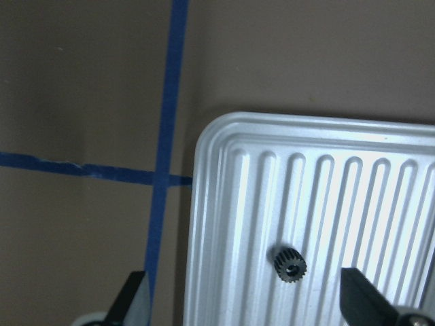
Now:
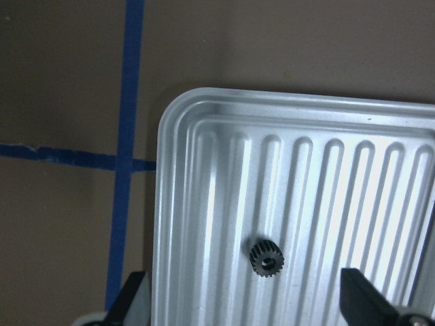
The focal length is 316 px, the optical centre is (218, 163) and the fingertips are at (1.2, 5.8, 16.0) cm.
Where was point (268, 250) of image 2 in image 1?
[293, 258]
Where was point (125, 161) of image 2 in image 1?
[162, 176]
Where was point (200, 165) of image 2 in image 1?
[231, 180]
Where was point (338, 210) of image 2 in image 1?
[356, 220]
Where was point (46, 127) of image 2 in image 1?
[91, 146]
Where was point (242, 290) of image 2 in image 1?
[267, 294]
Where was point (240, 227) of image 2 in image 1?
[266, 236]
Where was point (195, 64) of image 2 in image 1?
[229, 90]
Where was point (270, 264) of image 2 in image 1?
[293, 271]
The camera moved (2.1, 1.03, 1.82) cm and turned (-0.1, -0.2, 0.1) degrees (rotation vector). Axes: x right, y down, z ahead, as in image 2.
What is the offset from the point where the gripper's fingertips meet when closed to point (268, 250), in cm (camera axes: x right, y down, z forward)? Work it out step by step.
Same point in image 1: (293, 258)
Lens distortion: small
Without the rotation = (293, 258) rotated by (0.1, 0.2, -0.1) degrees = (294, 257)
Shift in x = 294 - 268 = 26 px
Pixels from centre = 294 - 218 = 76 px
Depth = (focal length · move right - pixels from centre · move ahead) / shift = (316 · 2.1 - 76 · 1.82) / 26 = (663.6 - 138.32) / 26 = 525.28 / 26 = 20.2 cm
Right of the camera = (x - centre x) · depth / focal length = (268 - 218) · 20.2 / 316 = 3.2 cm
Down from the camera = (y - centre y) · depth / focal length = (250 - 163) · 20.2 / 316 = 5.6 cm
Offset = (right, down, depth) - fingertips = (3.2, 5.6, 20.2) - (1.2, 5.8, 16.0) = (2.0, -0.2, 4.2) cm
Between the fingers? no
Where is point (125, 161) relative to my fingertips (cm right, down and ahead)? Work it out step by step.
Same point in image 1: (162, 176)
Lens distortion: small
Without the rotation = (162, 176) rotated by (0.1, 0.2, -0.1) degrees = (163, 176)
Shift in x = 163 - 125 = 38 px
Pixels from centre = 163 - 218 = -55 px
Depth = (focal length · move right - pixels from centre · move ahead) / shift = (316 · 2.1 - (-55) · 1.82) / 38 = (663.6 - (-100.1)) / 38 = 763.7 / 38 = 20.1 cm
Right of the camera = (x - centre x) · depth / focal length = (125 - 218) · 20.1 / 316 = -5.9 cm
Down from the camera = (y - centre y) · depth / focal length = (161 - 163) · 20.1 / 316 = -0.1 cm
Offset = (right, down, depth) - fingertips = (-5.9, -0.1, 20.1) - (1.2, 5.8, 16.0) = (-7.1, -5.9, 4.1) cm
Between the fingers? no
